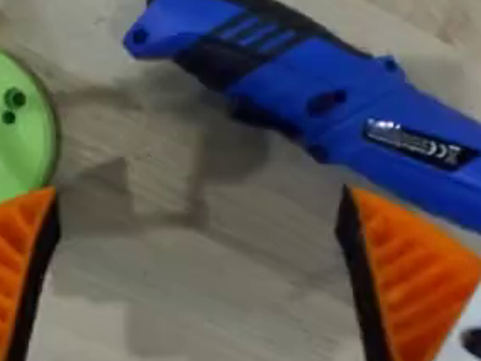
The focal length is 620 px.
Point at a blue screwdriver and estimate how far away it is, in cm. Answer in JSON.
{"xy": [314, 90], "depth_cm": 25.1}
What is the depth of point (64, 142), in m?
0.290
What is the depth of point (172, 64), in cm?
28.7
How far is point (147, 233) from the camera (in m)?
0.295
